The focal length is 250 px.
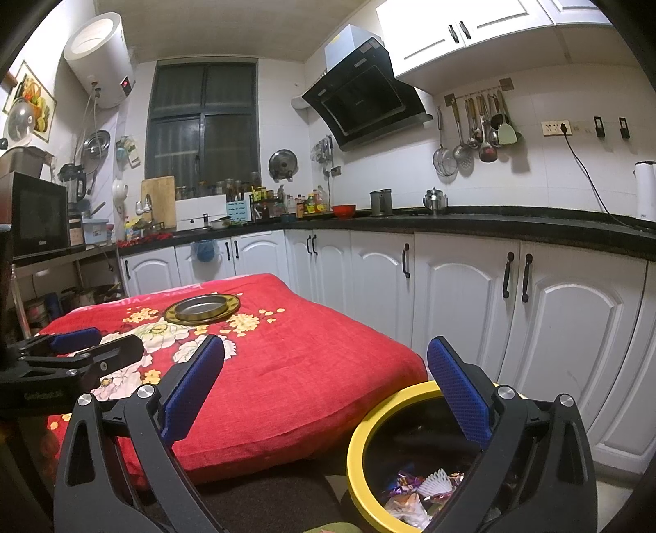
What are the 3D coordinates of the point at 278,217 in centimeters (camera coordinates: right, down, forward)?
(-42.5, -46.3, 219.6)

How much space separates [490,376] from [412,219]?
592mm

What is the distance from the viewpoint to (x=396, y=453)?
322mm

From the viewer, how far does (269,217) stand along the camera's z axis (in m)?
2.236

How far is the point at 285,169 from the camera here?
2.320 metres

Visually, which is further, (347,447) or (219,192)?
(219,192)

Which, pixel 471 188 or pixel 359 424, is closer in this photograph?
pixel 359 424

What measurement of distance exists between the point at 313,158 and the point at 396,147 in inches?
43.58

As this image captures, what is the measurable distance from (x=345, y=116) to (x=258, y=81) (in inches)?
51.87

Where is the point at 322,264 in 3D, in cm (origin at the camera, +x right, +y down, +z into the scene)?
(-1.9, -2.7, 147.2)

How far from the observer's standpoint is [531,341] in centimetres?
49.5

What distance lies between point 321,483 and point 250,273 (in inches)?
65.35

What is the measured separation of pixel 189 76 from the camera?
1.779 metres

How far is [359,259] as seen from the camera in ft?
3.765

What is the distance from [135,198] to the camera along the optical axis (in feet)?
5.477

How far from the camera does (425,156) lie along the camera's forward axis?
130.3cm

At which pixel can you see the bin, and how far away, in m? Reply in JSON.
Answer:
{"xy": [361, 447], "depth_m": 0.243}

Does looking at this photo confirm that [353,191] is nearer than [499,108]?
No
